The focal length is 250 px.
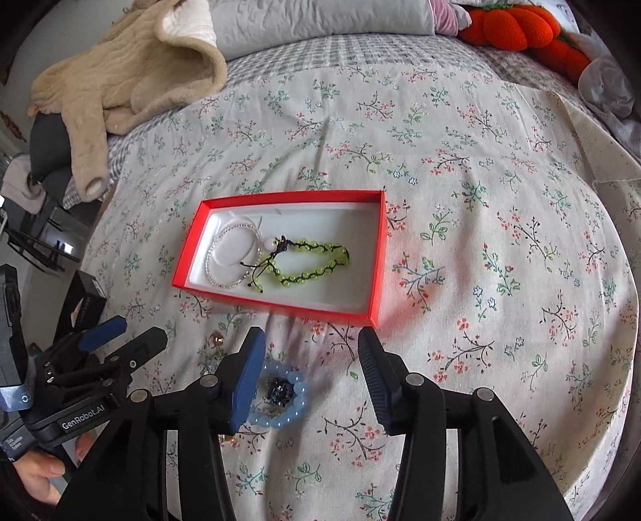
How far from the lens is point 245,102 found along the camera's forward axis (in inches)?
13.75

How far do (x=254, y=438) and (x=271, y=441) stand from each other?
0.016m

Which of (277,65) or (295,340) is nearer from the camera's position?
(295,340)

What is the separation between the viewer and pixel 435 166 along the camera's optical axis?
22.7 cm

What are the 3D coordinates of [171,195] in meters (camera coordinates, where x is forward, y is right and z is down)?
(0.336, -0.229, -0.121)

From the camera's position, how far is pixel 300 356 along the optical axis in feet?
0.660

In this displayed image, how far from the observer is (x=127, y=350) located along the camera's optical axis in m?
0.122

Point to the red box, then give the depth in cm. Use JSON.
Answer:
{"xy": [377, 256], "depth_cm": 15.1}

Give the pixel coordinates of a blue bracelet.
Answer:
[280,397]

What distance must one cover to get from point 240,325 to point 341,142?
9.78 inches

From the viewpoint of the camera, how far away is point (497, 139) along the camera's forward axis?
239mm

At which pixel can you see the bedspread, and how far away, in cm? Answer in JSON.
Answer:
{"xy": [480, 240], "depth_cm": 18.5}

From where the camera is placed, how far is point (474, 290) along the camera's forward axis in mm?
173

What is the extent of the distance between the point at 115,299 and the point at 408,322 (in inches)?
15.62

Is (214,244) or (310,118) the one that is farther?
(310,118)

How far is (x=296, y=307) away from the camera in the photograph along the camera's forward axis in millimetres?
158

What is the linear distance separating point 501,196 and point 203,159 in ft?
1.447

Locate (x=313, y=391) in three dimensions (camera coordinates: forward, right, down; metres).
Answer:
(0.182, 0.000, 0.098)

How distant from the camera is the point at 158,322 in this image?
252 mm

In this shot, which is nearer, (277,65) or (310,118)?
(310,118)
